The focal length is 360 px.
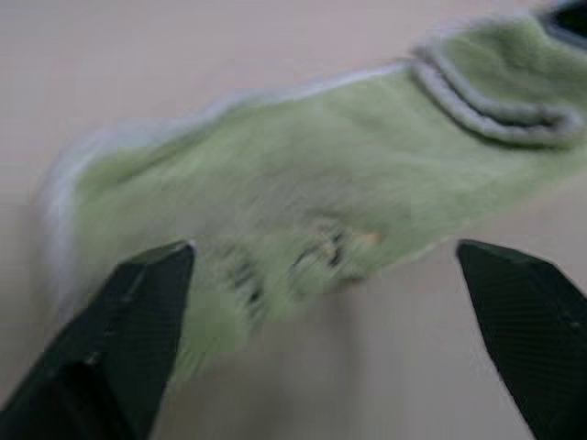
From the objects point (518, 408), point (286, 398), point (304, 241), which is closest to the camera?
point (518, 408)

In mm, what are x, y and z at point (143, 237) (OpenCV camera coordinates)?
(-54, 6, 130)

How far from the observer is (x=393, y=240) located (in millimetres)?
143

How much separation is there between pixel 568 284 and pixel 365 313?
0.067 metres

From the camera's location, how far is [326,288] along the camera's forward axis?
0.129 m

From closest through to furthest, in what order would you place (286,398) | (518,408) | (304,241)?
(518,408) → (286,398) → (304,241)

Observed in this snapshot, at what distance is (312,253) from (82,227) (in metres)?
0.083

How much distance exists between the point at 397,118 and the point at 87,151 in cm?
15.6

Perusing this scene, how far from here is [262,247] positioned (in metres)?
0.132

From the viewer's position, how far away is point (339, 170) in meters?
0.165

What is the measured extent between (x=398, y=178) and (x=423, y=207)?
19 mm

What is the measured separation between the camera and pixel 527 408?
0.070 m

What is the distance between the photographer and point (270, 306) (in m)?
0.121

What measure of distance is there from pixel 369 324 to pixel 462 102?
0.159m

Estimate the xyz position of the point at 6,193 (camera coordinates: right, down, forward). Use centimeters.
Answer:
(-10.9, -1.0, 13.6)

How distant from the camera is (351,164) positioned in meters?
0.169

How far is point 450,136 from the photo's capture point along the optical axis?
0.198 metres

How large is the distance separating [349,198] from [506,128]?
0.116 metres

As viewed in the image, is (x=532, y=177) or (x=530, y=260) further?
(x=532, y=177)

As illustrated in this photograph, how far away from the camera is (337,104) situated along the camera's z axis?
0.661 ft

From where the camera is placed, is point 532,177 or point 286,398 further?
point 532,177

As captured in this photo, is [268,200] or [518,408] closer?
[518,408]

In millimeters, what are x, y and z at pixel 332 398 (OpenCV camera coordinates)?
(12, 54, 110)
